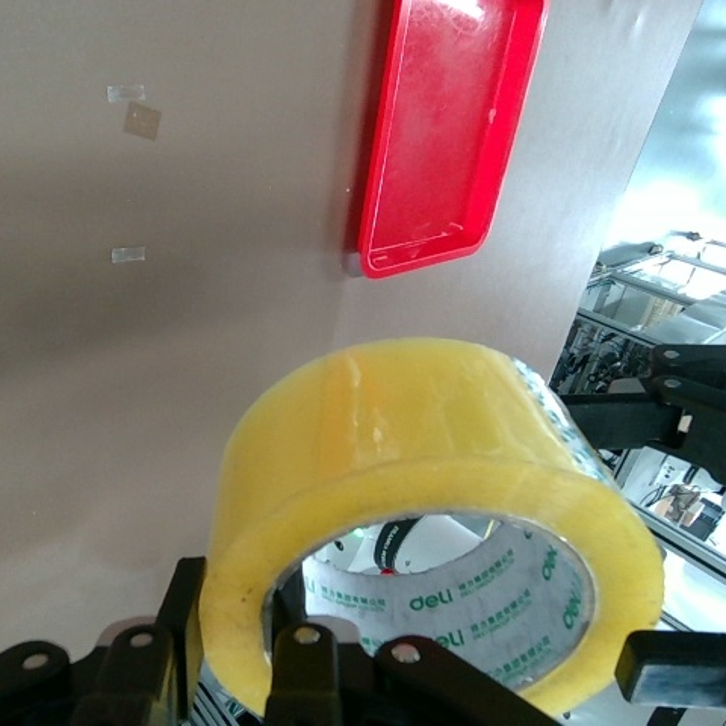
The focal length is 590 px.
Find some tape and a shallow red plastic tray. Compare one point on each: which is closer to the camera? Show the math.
Tape: pixel (390, 430), depth ≈ 12.2 cm
Shallow red plastic tray: pixel (459, 53), depth ≈ 67.6 cm
Comparison: 12.2 < 67.6
Answer: tape
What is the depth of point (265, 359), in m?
0.703
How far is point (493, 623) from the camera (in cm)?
17.2
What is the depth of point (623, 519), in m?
0.124
